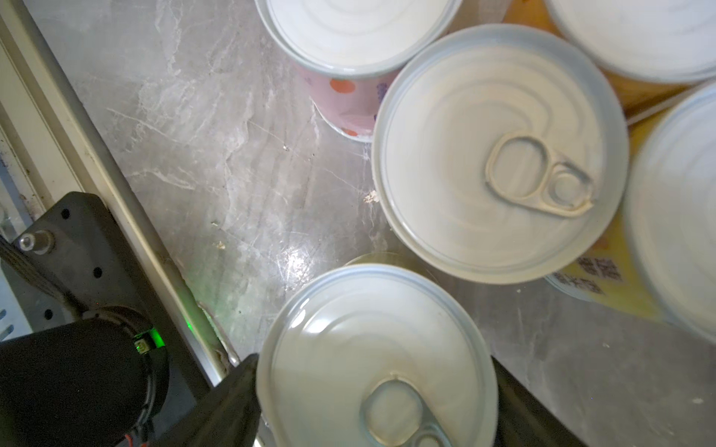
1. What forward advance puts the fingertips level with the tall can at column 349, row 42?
3.8 centimetres.
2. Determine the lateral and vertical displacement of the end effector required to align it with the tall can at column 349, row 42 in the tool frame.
0.6 centimetres left, 10.1 centimetres up.
